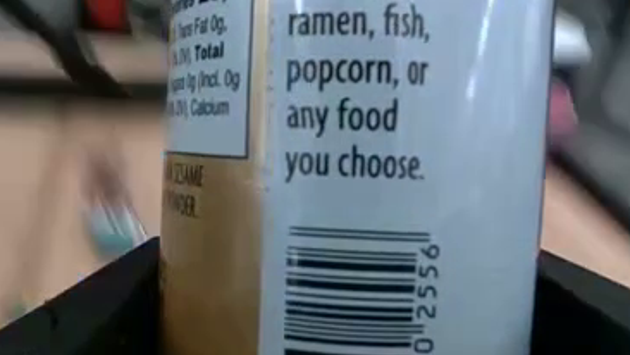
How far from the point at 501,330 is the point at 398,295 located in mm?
17

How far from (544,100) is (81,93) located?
60.4 cm

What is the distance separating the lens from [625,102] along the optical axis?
316.8cm

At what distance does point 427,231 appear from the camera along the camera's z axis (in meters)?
0.07

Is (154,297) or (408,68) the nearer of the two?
(408,68)

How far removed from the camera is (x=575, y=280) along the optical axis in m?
0.09

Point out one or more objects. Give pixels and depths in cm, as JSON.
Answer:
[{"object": "printed white label", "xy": [360, 107], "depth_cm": 6.9}]

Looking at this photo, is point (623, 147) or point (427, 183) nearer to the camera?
point (427, 183)

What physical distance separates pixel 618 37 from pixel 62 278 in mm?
3092

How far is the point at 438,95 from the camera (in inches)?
2.74

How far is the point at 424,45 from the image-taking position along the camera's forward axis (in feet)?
0.23

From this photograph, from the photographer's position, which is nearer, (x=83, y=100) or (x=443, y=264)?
(x=443, y=264)

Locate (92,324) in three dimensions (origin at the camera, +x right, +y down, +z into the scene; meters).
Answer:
(-0.028, 0.019, 0.069)

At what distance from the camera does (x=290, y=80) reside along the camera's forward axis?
69 millimetres

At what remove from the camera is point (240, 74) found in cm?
7.2

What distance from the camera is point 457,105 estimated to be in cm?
7.0

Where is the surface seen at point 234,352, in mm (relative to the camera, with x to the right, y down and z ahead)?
(-11, 23, 73)

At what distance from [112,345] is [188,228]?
19 mm
